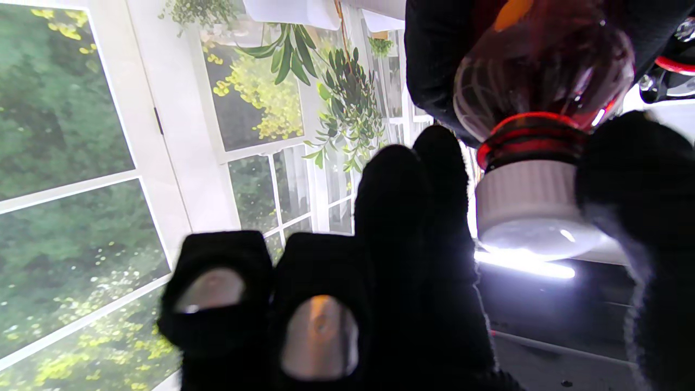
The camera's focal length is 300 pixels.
> 20 cm — is the cap at (529, 201) closer than that to the camera?
Yes
> Depth to the spot at pixel (655, 166), please. A rough figure will do.
7 cm
> Which has more distance from the camera: the spot at pixel (197, 288) or the spot at pixel (280, 240)?
The spot at pixel (280, 240)
> So which is further, the spot at pixel (14, 54) or the spot at pixel (538, 199)?
The spot at pixel (14, 54)
> I want the one farther from the camera, the spot at pixel (103, 308) or the spot at pixel (71, 67).
The spot at pixel (103, 308)
> In three-dimensional space, how far apart are the cap at (529, 201) and the spot at pixel (655, 166)? A rough figure will do.
3 cm
